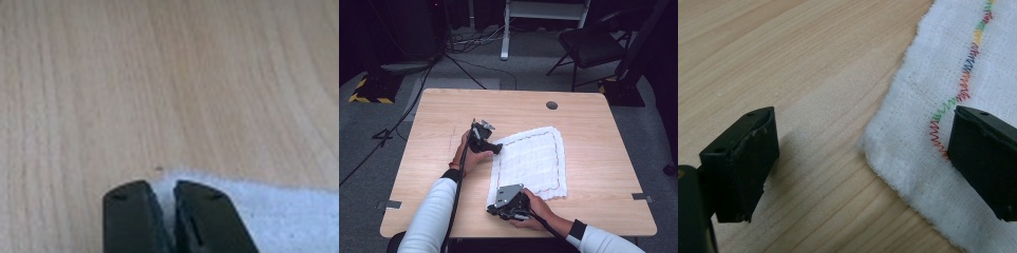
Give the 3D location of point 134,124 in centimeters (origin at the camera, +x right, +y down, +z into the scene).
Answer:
(-0.9, 0.0, 13.5)

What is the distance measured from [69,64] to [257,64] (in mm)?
49

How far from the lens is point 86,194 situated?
0.123 meters

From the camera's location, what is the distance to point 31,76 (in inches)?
5.49

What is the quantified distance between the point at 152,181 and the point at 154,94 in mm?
25

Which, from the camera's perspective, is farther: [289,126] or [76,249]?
[289,126]

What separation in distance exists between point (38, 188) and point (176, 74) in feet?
0.156

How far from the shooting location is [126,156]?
0.130 meters

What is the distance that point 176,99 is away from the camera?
140 millimetres

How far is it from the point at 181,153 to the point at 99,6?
5.2 centimetres

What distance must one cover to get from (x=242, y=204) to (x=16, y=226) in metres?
0.050

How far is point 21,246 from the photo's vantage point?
0.374ft

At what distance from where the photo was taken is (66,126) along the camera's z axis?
0.433 feet

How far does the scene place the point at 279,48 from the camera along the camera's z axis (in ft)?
0.502

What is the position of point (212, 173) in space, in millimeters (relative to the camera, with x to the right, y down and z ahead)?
(10, 11, 129)

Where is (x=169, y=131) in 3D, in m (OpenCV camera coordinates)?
(0.000, 0.001, 0.135)

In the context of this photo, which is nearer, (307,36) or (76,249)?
(76,249)

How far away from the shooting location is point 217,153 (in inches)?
5.22

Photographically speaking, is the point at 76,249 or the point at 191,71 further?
the point at 191,71

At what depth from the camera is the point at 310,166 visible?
0.438 ft
